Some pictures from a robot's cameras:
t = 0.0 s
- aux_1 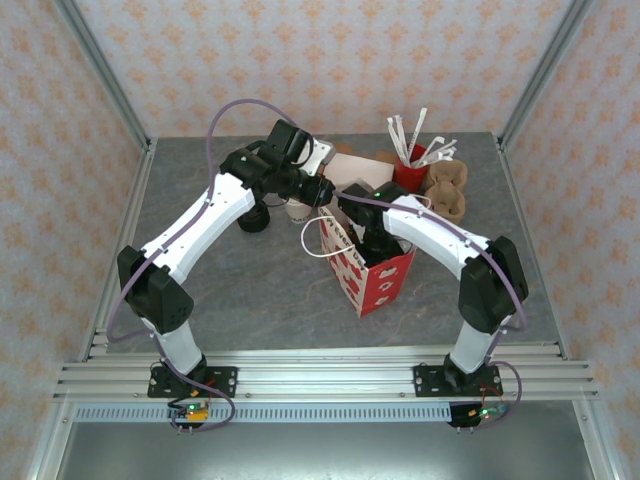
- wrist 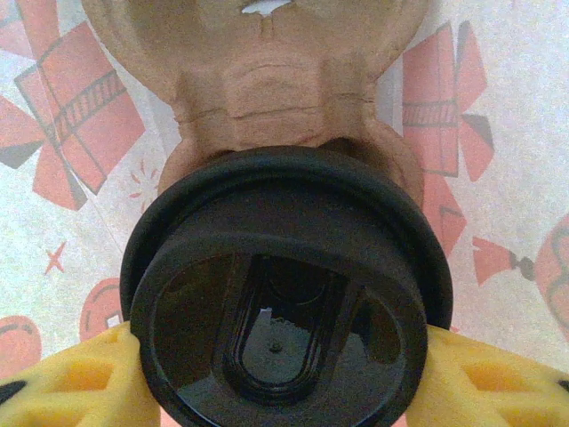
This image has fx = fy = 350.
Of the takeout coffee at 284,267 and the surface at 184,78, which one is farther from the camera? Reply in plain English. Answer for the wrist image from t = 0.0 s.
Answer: I think the surface at 184,78.
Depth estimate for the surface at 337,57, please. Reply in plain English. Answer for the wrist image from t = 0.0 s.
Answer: The surface at 337,57 sits about 11.0 cm away.
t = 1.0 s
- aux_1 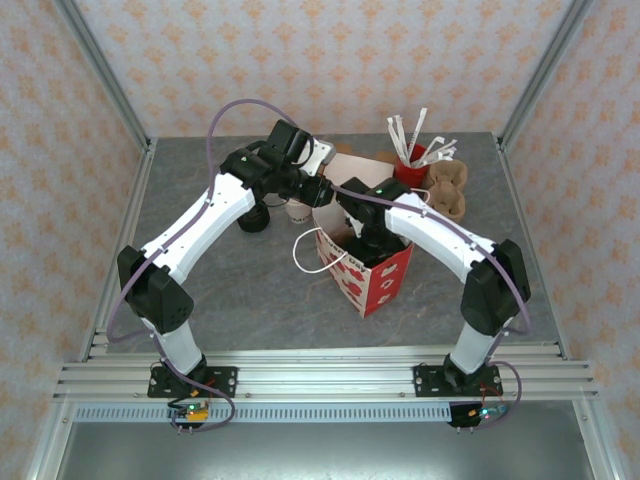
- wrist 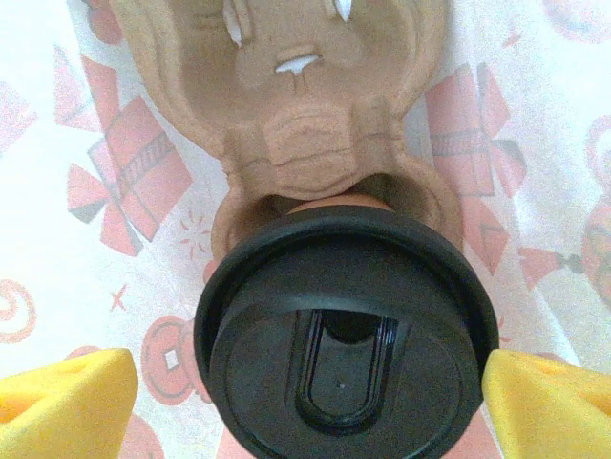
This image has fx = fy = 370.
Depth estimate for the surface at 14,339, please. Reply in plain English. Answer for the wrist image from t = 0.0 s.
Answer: It's roughly 9.2 cm from the lens.
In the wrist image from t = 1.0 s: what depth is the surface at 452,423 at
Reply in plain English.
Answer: The surface at 452,423 sits about 10.4 cm away.
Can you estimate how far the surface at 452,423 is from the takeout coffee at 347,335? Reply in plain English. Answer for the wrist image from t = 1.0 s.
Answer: Roughly 4.0 cm.
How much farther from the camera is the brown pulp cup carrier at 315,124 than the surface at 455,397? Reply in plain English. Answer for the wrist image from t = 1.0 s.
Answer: Estimated 3.9 cm.
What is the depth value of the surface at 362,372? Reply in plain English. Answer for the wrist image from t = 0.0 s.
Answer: I'd estimate 7.7 cm.
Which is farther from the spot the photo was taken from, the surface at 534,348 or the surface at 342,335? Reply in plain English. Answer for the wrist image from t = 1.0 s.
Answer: My answer is the surface at 534,348.
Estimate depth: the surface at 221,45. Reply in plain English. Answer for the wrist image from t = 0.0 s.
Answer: Its depth is about 12.0 cm.
